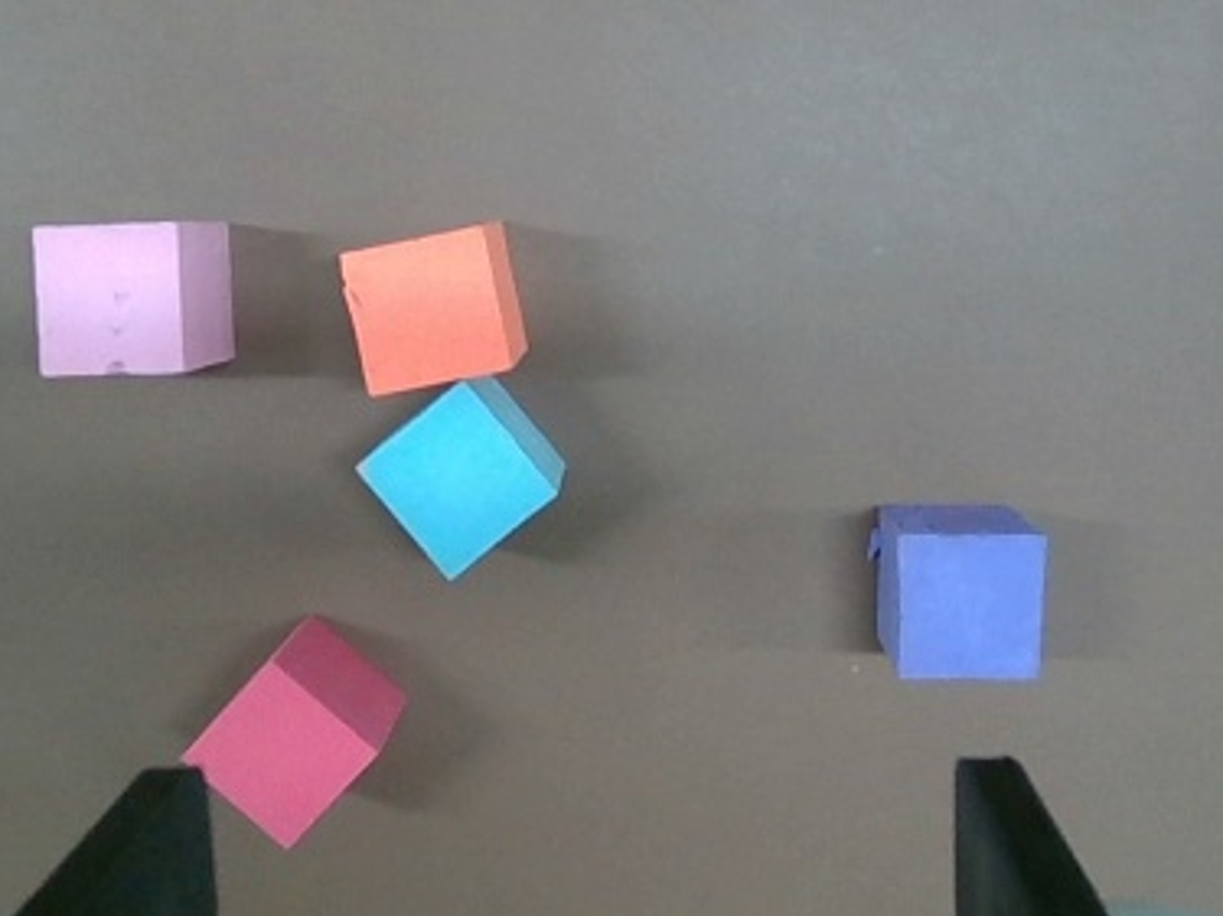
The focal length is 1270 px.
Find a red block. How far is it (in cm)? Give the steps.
Pixel: (295, 731)
Edge pixels: (236, 804), (367, 659)
Apparent size = √((367 − 236)² + (804 − 659)²) = 195 px
Actual size ≈ 8.0 cm
Distance = focal length × actual size / apparent size = 1270 × 8.0 / 195 = 52.1 cm
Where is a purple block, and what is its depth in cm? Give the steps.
Pixel: (963, 591)
Edge pixels: (958, 506), (958, 679)
Apparent size = 679 − 506 = 173 px
Actual size ≈ 7.2 cm
Distance = focal length × actual size / apparent size = 1270 × 7.2 / 173 = 52.9 cm
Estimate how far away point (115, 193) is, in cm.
56.5
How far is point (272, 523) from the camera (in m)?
0.578
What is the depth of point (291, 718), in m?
0.525
